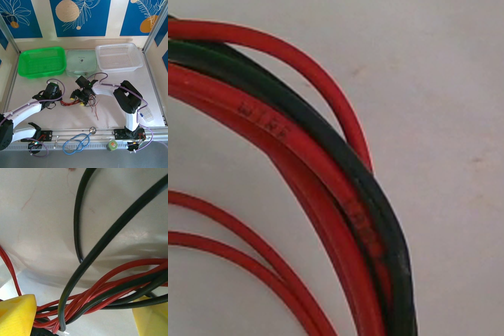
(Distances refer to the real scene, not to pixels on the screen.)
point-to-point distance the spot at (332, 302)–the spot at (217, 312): 0.029 m
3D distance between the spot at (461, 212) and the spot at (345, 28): 0.061 m
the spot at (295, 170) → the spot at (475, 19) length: 0.107 m
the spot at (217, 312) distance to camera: 0.149 m
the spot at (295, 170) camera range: 0.090 m
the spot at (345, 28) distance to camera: 0.167 m
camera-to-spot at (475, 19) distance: 0.174 m
